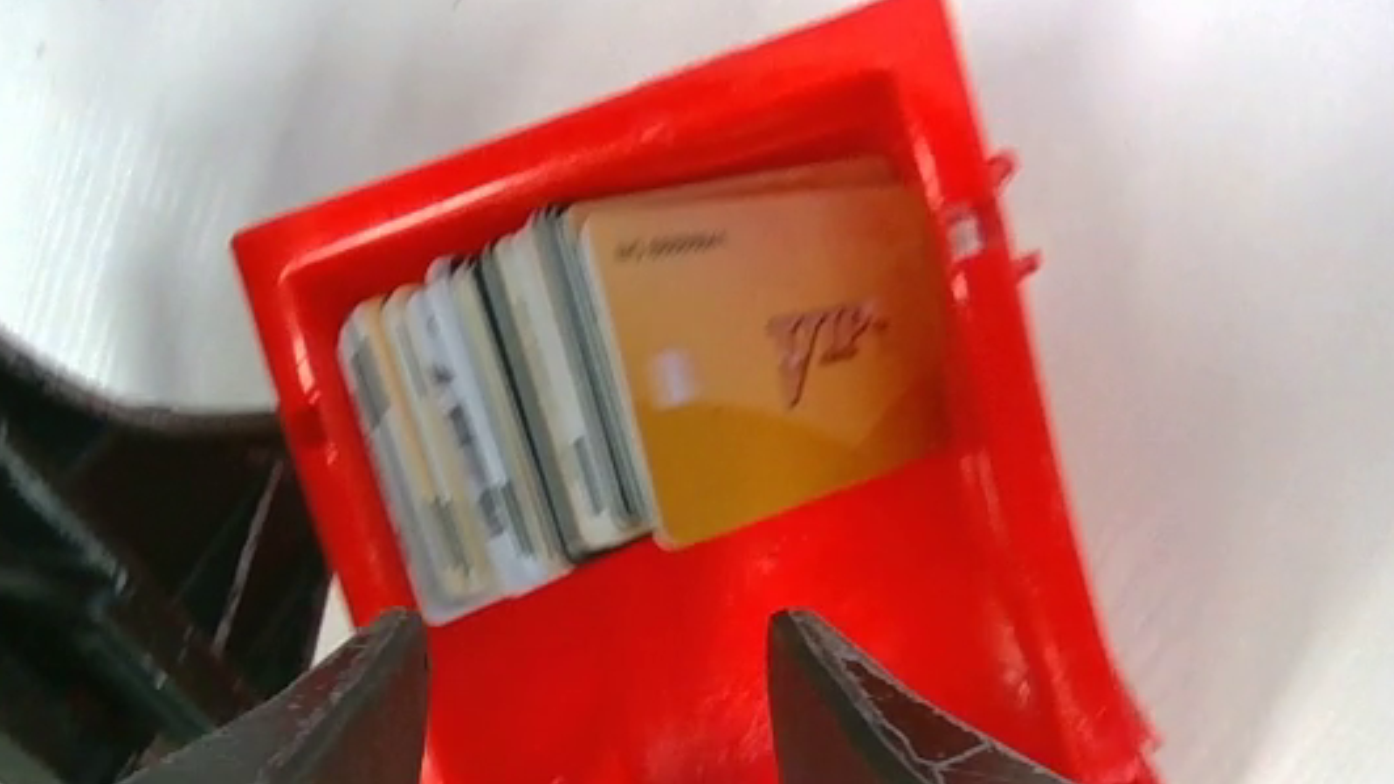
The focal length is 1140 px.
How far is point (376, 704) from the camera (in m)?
0.116
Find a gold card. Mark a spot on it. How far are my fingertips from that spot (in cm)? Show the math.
Where the fingertips would meet: at (592, 632), depth: about 15.0 cm
Gold card: at (769, 292), depth: about 18.5 cm
Forward = object depth - fingertip depth = 18.5 - 15.0 = 3.5 cm
Right of the fingertips: about 2.8 cm
Down from the fingertips: about -5.1 cm
Straight-line distance = sqrt(forward^2 + right^2 + down^2) = sqrt(3.5^2 + 2.8^2 + (-5.1)^2) = 6.8 cm
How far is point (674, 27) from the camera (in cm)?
23.9
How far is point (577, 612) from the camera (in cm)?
26.1
